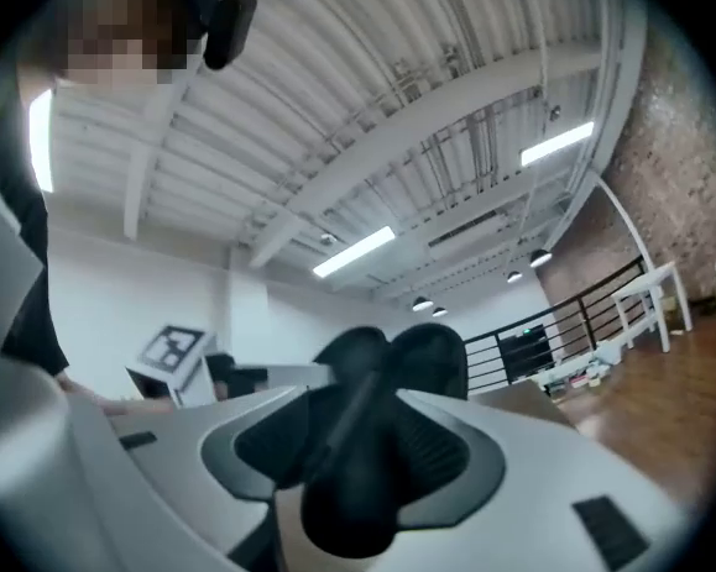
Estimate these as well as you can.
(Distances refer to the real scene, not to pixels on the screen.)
How distant is the spot at (x=202, y=266) from the spot at (x=285, y=221)?
1.36 m
Of the two, the spot at (x=336, y=174) and the spot at (x=387, y=303), which one is farther back?
the spot at (x=387, y=303)
what's the real distance the spot at (x=308, y=252) to the spot at (x=390, y=293)
2.81 m
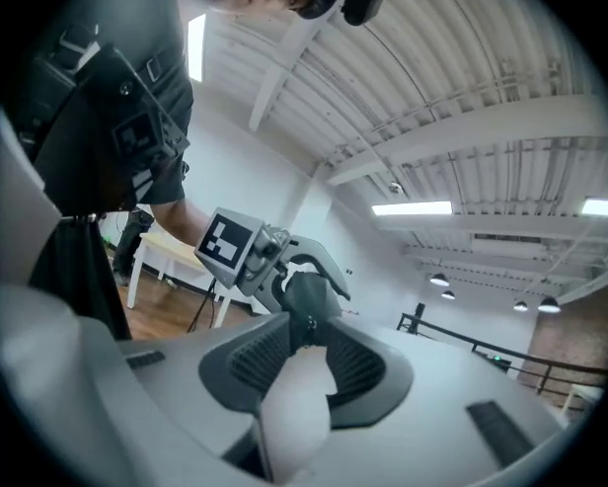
How distant is the spot at (x=208, y=117) from the spot at (x=200, y=283)?
2.85 m
Of the two, the spot at (x=313, y=225) and the spot at (x=336, y=240), which one is farther back?
the spot at (x=336, y=240)
what's the real distance the spot at (x=341, y=140) to the spot at (x=313, y=225)
1.46 m
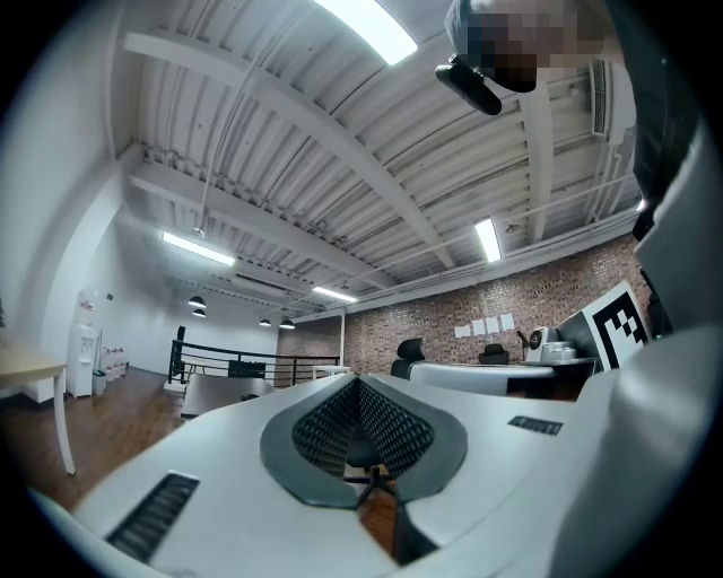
How distant is the spot at (x=363, y=256) from the spot at (x=302, y=246)?
1.35 m
Of the two, the spot at (x=302, y=246) and the spot at (x=363, y=256), which one is farther back?
the spot at (x=363, y=256)
what's the real distance the spot at (x=314, y=129) to the spot at (x=406, y=140)
0.91 m
